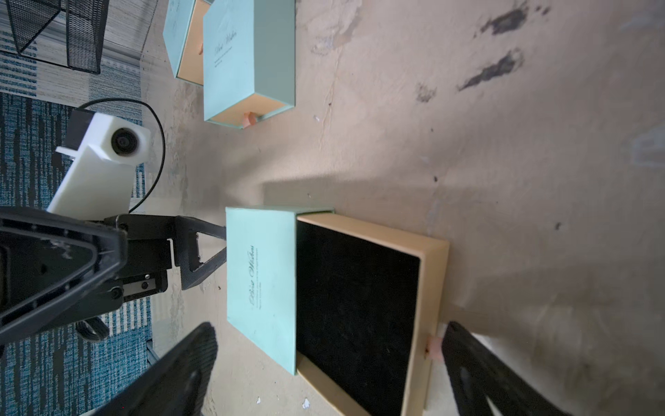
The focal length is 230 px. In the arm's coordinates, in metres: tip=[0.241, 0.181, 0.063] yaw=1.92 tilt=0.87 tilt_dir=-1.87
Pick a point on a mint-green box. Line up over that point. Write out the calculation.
Mint-green box: pixel (248, 28)
Where the gripper would land: (368, 317)
Error right in the image ≈ -0.090 m
Error up in the image ≈ 0.168 m
Image right, in the arm's axes = (cos(yaw), sin(yaw)) = (cos(1.92), sin(1.92)) = (-0.342, 0.940)
Image up, in the arm's axes = (-sin(yaw), cos(yaw)) = (-0.940, -0.342)
Move = error right × image right + error up × image up = -0.090 × (-0.342, 0.940) + 0.168 × (-0.940, -0.342) = (-0.127, -0.142) m
Goal = tip + move = (0.241, 0.181) + (-0.127, -0.142) = (0.114, 0.039) m
Length of the move = √((-0.127)² + (-0.142)²) = 0.191 m
Lined up already (within 0.02 m)? 0.191 ≥ 0.02, so no
